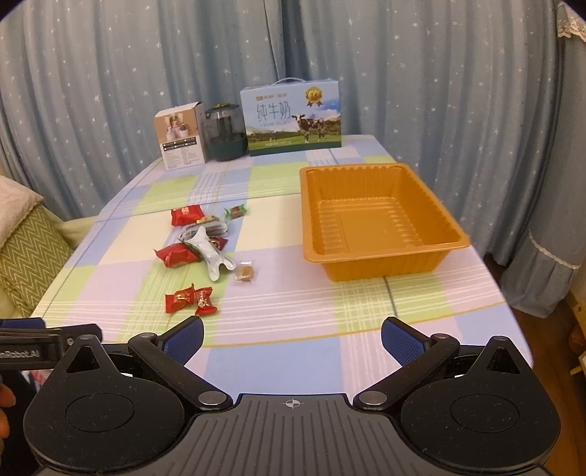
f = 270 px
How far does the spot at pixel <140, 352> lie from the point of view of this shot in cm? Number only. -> 7.2
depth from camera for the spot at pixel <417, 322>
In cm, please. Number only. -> 29.9
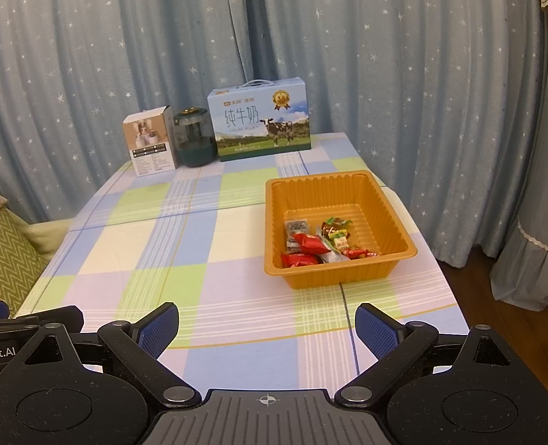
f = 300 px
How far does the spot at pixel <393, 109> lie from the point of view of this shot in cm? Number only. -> 100.3
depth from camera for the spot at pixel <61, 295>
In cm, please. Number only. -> 48.7
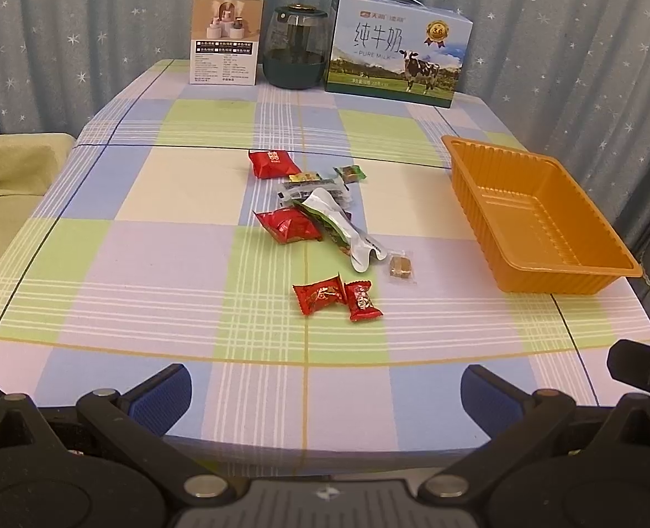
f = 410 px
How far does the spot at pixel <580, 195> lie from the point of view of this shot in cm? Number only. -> 51.6
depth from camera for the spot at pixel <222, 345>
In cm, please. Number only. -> 34.1
